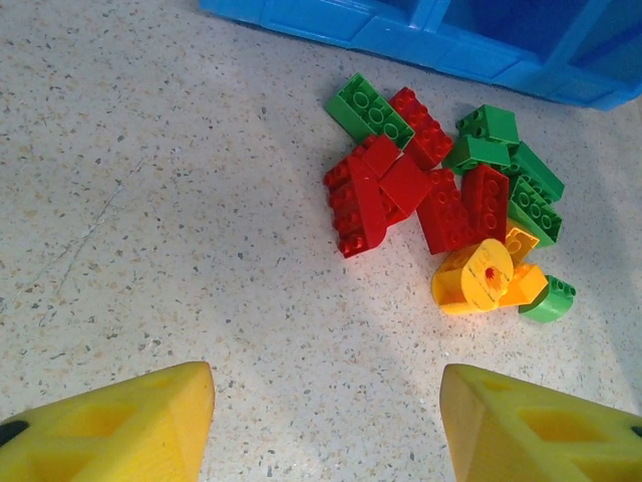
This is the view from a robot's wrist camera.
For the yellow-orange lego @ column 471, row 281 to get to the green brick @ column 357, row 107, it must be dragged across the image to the left.
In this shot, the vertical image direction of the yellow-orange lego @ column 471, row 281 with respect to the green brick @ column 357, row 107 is down.
